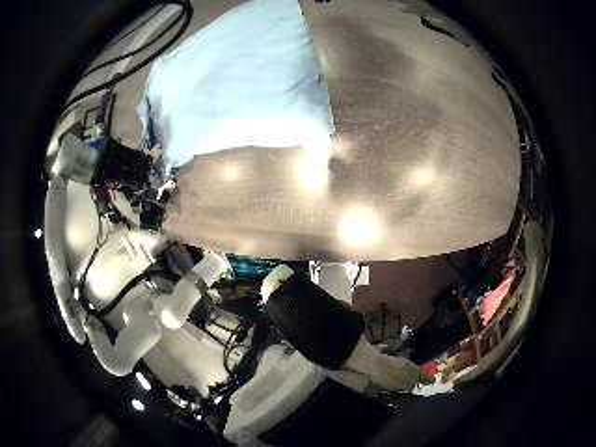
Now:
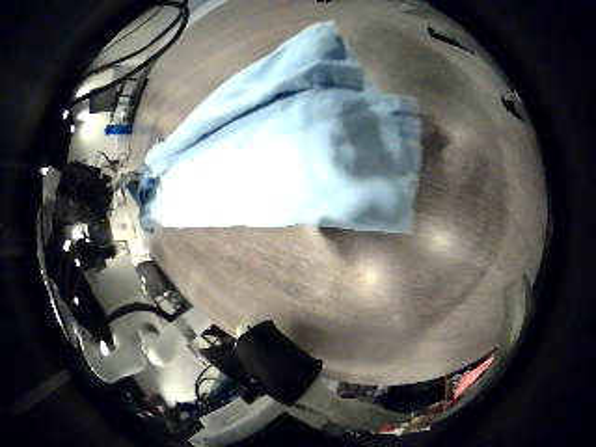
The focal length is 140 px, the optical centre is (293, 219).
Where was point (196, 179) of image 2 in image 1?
[191, 112]
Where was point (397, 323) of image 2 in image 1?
[342, 135]
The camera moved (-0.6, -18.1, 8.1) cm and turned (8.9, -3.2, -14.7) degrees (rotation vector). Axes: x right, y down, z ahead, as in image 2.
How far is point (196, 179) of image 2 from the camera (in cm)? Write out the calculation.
Same point in image 1: (191, 112)
Lens distortion: too large to triangulate
Depth by eye ≈ 16.8 cm
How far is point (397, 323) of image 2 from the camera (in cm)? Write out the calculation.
Same point in image 1: (342, 135)
Lens distortion: too large to triangulate
Depth by eye ≈ 10.5 cm
